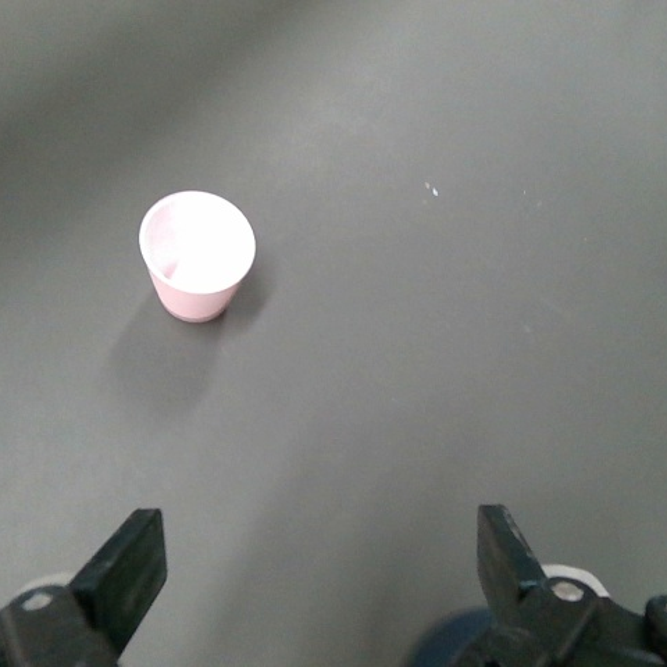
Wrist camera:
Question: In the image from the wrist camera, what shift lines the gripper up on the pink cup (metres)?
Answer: left by 0.112 m; up by 0.116 m

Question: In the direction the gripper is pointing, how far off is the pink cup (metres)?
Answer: 0.253 m

